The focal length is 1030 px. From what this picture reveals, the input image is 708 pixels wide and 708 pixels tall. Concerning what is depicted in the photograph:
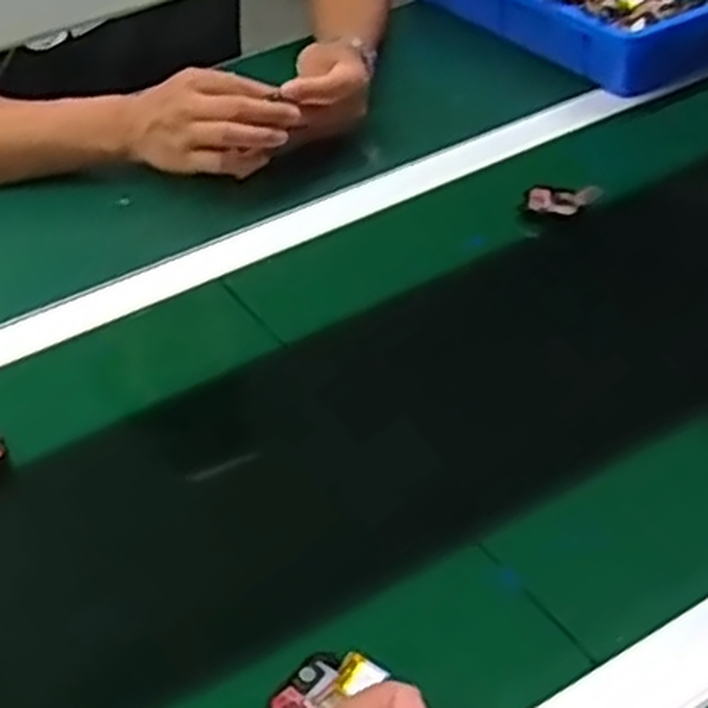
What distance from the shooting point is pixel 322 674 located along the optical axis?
492 mm

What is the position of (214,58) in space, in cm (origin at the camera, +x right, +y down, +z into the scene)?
(-15.8, -33.4, 116.3)

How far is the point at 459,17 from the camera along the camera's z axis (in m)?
1.05

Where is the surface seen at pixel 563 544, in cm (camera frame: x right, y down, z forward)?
(11.0, 10.1, 54.4)

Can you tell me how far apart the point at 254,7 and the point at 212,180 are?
1.163 ft

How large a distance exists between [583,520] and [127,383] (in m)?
0.76

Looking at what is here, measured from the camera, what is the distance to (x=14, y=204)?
2.894 ft

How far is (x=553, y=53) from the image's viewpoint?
37.92 inches

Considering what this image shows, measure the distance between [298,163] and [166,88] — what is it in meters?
0.13

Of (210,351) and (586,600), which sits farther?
(210,351)

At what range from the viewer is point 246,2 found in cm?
113.0

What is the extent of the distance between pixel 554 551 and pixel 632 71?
0.51m

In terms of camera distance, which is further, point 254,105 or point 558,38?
point 558,38

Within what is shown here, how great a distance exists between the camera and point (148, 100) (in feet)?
2.68

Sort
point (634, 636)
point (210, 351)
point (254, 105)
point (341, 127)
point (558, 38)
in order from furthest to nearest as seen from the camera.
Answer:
1. point (210, 351)
2. point (558, 38)
3. point (341, 127)
4. point (254, 105)
5. point (634, 636)

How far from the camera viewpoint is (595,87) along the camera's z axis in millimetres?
948

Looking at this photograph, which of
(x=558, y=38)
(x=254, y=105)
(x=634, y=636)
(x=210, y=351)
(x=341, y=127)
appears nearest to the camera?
(x=634, y=636)

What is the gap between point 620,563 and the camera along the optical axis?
53.8cm

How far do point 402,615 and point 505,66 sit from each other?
666 mm

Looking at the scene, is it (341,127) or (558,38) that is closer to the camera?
(341,127)

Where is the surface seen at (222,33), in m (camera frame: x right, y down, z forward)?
(-0.146, -0.357, 1.145)

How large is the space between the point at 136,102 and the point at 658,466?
50.0cm

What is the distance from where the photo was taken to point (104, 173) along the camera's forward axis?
88.4 centimetres
